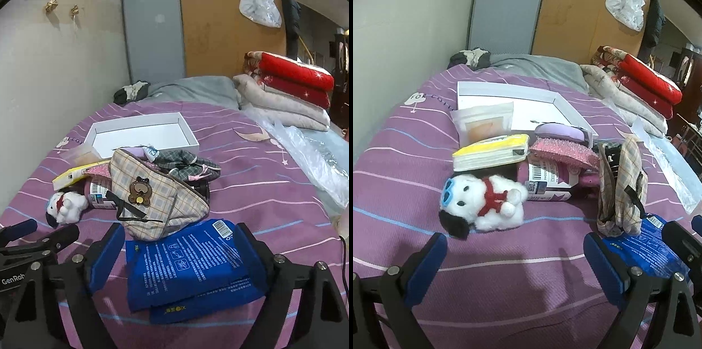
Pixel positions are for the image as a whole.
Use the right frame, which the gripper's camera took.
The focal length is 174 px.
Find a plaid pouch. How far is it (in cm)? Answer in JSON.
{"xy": [621, 180], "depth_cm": 12.4}
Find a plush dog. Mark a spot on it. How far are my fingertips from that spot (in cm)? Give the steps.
Where the fingertips would meet: at (514, 230), depth ≈ 13.1 cm
Plush dog: at (483, 201), depth ≈ 13.5 cm
Ahead = object depth − fingertip depth = 13.5 − 13.1 = 0.4 cm
Right of the fingertips ≈ -2.5 cm
Down from the fingertips ≈ -2.3 cm
Straight-line distance = √(ahead² + right² + down²) = √(0.4² + (-2.5)² + (-2.3)²) = 3.4 cm
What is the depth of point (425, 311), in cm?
8.1
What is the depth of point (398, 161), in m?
0.16
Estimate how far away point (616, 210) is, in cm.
13.5
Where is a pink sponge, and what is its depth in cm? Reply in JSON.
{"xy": [562, 151], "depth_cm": 16.5}
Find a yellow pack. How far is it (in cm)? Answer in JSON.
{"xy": [488, 153], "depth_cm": 14.3}
